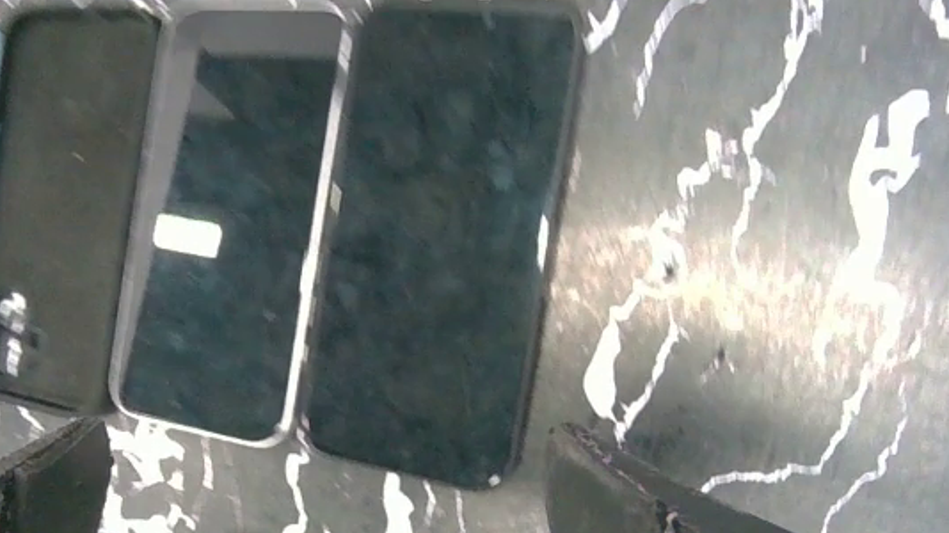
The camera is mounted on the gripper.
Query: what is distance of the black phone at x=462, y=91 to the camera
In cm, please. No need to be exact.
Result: 23 cm.
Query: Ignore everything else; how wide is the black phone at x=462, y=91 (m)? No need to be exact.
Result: 0.07 m.
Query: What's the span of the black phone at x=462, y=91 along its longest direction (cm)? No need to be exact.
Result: 14 cm.
